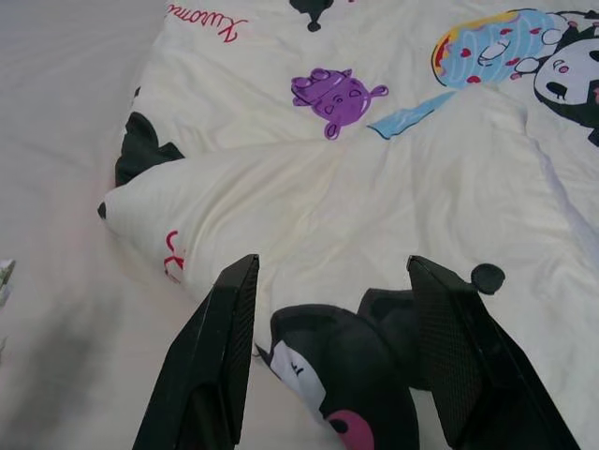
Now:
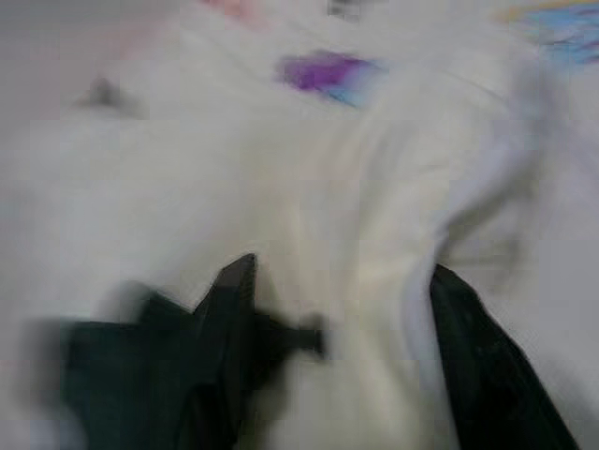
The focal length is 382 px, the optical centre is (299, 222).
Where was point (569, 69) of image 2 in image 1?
[505, 82]
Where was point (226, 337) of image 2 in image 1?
on the gripper
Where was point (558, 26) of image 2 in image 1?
[490, 42]
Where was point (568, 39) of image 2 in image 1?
[499, 55]
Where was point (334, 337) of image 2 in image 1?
[467, 280]
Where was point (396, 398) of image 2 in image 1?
[507, 297]
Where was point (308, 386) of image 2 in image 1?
hidden
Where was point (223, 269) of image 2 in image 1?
on the gripper
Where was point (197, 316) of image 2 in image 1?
on the gripper
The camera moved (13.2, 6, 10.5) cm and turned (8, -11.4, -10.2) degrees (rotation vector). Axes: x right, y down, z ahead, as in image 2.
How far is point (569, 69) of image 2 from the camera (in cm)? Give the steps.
Same point in image 1: (505, 82)
Lens distortion: small
Without the rotation = (505, 82) rotated by (-8, 11.4, 10.2) degrees = (626, 173)
Parallax in y = 173 - 69 = 104 px
Pixels from centre = 173 - 222 = -49 px
Depth = (focal length × move down - pixels from centre × move ahead) / parallax = (382 × 6 - (-49) × 10.5) / 104 = (2292 - (-514.5)) / 104 = 2806.5 / 104 = 27.0 cm
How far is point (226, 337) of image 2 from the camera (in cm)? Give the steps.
Same point in image 1: it moves with the camera, so can't triangulate
Estimated depth ≈ 7.5 cm
